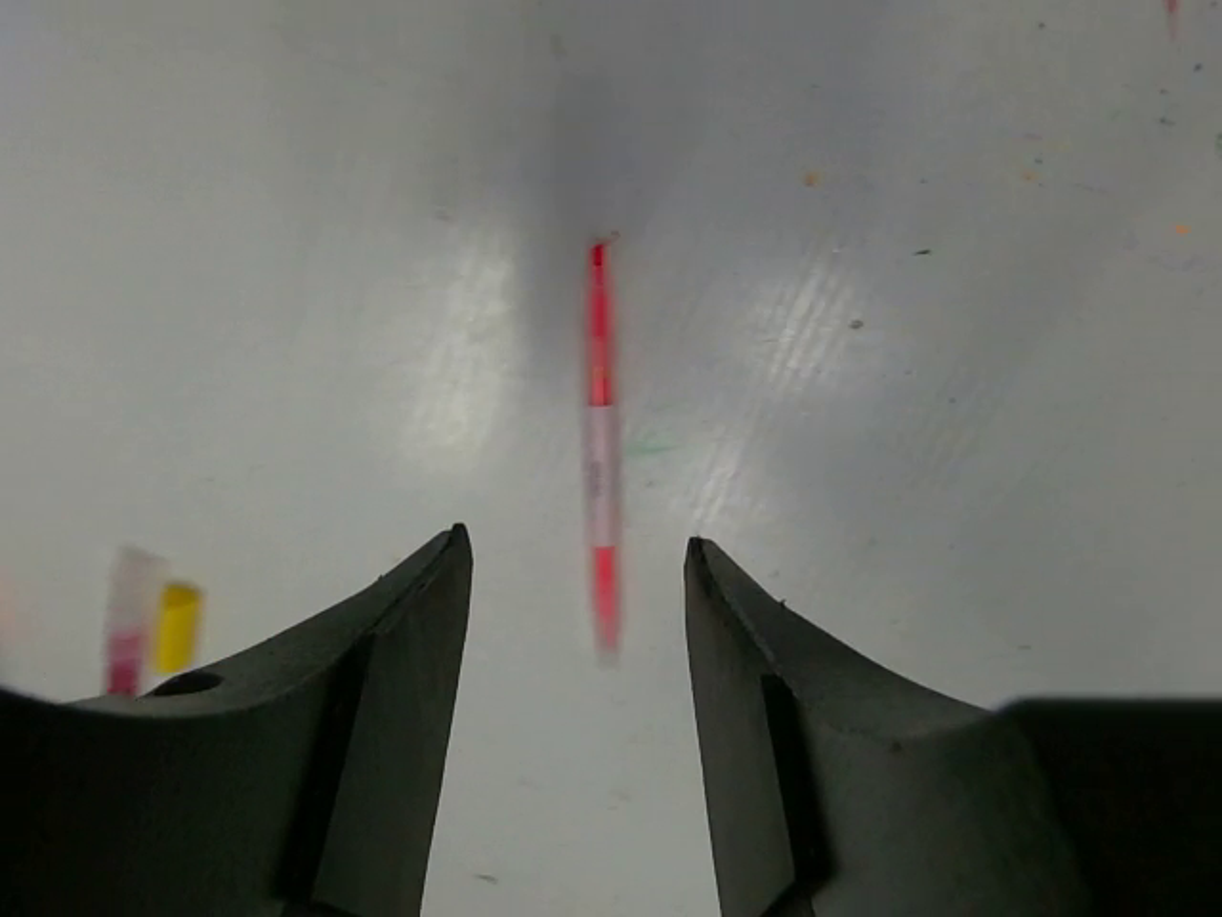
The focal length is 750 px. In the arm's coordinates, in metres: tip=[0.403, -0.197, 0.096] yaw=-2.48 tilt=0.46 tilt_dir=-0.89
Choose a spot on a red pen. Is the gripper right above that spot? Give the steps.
Red pen: at (600, 425)
Spot straight below the gripper: (594, 405)
Gap right in the picture ≈ 0.002 m
Gap up in the picture ≈ -0.007 m
Picture right, in the arm's axes = (cos(yaw), sin(yaw)) = (cos(-2.48), sin(-2.48)) = (-0.789, -0.614)
Picture up, in the arm's axes = (-sin(yaw), cos(yaw)) = (0.614, -0.789)
Move = gap right · picture right + gap up · picture up = 0.002 · (-0.789, -0.614) + (-0.007) · (0.614, -0.789) = (-0.006, 0.004) m
New position = tip + move = (0.403, -0.197) + (-0.006, 0.004) = (0.397, -0.193) m
Distance to move = √((-0.006)² + 0.004²) = 0.007 m
Lined up (within 0.02 m)? 0.007 < 0.02, so yes
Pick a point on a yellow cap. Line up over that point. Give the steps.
Yellow cap: at (180, 597)
Spot straight below the gripper: (594, 405)
Gap right in the picture ≈ -0.144 m
Gap up in the picture ≈ -0.073 m
Picture right, in the arm's axes = (cos(yaw), sin(yaw)) = (cos(-2.48), sin(-2.48)) = (-0.789, -0.614)
Picture up, in the arm's axes = (-sin(yaw), cos(yaw)) = (0.614, -0.789)
Move = gap right · picture right + gap up · picture up = -0.144 · (-0.789, -0.614) + (-0.073) · (0.614, -0.789) = (0.069, 0.146) m
New position = tip + move = (0.403, -0.197) + (0.069, 0.146) = (0.472, -0.051) m
Distance to move = √(0.069² + 0.146²) = 0.161 m
Lined up already (within 0.02 m)? 0.161 ≥ 0.02, so no
